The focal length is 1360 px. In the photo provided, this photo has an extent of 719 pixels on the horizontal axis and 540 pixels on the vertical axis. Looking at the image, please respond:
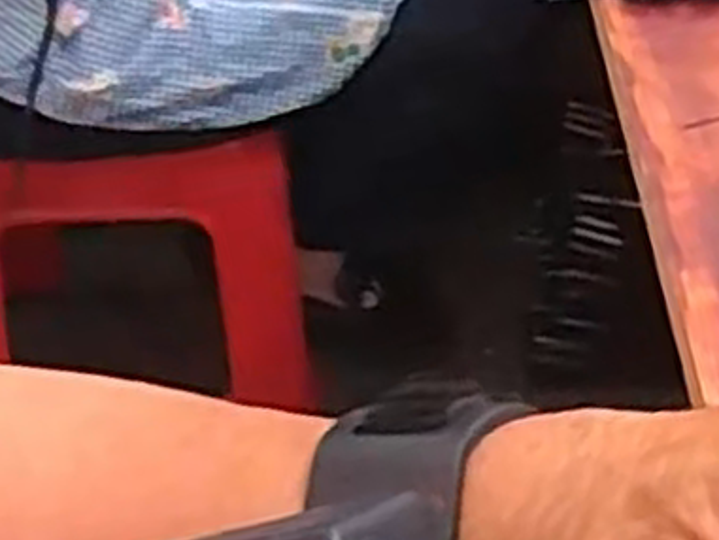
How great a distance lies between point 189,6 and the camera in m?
0.929

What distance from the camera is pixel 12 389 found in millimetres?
324

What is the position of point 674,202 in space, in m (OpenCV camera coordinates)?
(0.139, -0.030, 0.594)

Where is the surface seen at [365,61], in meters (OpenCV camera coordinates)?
(0.004, -0.148, 0.961)

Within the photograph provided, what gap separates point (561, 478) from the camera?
24.0cm

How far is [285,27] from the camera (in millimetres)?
943

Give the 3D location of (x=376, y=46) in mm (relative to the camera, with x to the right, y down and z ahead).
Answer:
(12, -159, 961)

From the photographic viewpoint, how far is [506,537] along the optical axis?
24.2cm

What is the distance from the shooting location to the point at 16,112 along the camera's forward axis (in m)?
0.968

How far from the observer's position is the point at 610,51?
26.07 inches

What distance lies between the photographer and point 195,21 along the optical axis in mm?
931

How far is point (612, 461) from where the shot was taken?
23.5 centimetres
